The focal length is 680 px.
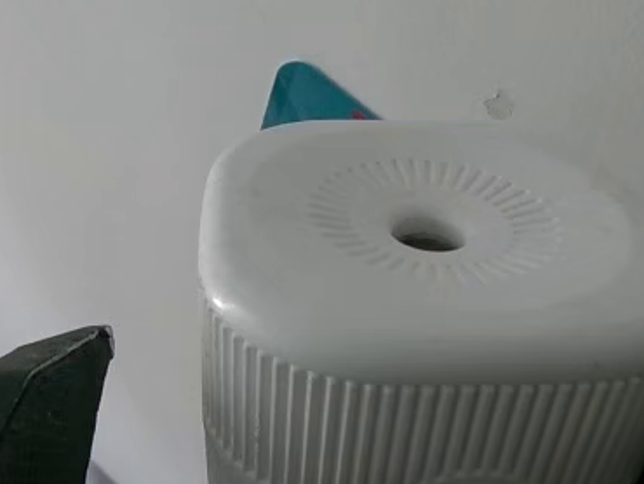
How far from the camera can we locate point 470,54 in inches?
7.10

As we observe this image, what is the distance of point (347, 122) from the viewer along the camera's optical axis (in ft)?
0.330

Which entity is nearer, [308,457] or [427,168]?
[308,457]

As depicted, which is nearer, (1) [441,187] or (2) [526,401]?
(2) [526,401]

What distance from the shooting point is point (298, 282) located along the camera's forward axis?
0.219 ft

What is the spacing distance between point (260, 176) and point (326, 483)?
0.037m

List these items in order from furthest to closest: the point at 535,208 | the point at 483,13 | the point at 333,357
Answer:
1. the point at 483,13
2. the point at 535,208
3. the point at 333,357

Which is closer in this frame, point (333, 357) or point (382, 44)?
point (333, 357)

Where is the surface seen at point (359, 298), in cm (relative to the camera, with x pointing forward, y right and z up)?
(6.5, 0.4, -0.6)

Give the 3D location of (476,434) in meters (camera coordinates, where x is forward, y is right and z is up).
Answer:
(0.064, 0.015, -0.018)

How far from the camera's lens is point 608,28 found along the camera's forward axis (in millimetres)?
155

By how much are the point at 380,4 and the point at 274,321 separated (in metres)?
0.146

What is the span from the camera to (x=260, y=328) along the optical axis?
0.064 meters

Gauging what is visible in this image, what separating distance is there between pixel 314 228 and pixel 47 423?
37mm

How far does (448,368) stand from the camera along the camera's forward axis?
0.202 ft

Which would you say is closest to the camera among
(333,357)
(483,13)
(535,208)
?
(333,357)

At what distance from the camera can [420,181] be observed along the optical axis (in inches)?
3.48

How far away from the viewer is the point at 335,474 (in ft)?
0.220

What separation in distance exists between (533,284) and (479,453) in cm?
1.8

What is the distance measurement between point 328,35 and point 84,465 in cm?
15.3

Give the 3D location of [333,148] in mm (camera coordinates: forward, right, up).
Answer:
(93, 2, 12)

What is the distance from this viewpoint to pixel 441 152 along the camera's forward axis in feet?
0.312

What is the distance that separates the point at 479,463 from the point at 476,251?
23 millimetres
